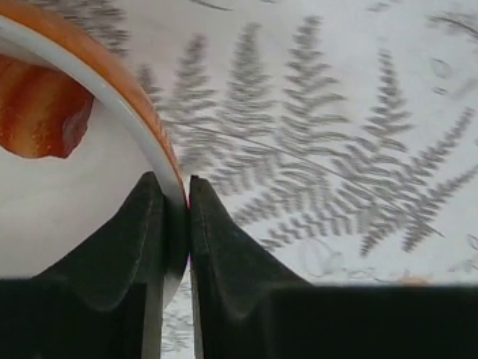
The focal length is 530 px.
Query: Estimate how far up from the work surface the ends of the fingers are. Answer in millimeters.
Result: 46
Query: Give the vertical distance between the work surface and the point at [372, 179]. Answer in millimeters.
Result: 0
